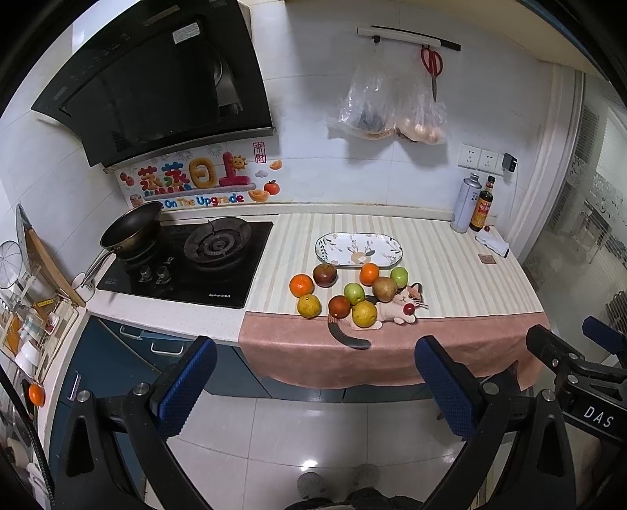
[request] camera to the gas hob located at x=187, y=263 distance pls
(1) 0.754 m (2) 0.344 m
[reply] 1
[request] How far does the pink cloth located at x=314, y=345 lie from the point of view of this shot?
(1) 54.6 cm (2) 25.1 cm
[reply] 1
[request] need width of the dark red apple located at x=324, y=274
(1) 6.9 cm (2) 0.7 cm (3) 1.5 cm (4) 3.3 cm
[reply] 1
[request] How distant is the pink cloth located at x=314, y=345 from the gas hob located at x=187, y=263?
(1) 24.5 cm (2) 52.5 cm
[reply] 2
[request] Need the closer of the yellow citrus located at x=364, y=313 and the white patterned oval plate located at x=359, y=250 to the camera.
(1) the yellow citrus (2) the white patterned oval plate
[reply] 1
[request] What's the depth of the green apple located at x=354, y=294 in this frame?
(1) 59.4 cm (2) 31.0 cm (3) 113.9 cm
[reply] 1
